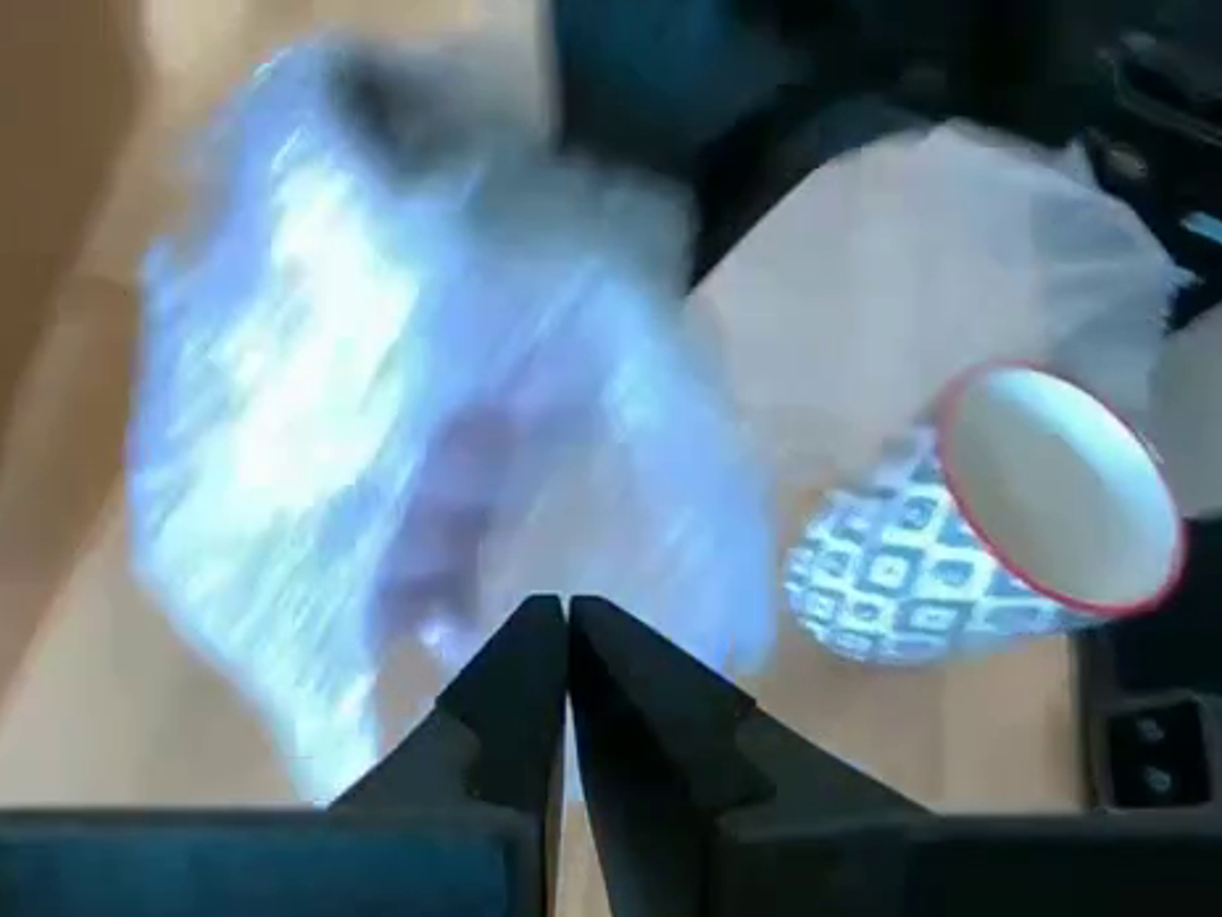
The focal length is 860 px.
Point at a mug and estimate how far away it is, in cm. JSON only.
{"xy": [1036, 465], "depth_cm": 27.5}
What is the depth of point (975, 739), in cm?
32.4
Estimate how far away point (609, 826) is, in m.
0.085
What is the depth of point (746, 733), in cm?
6.8
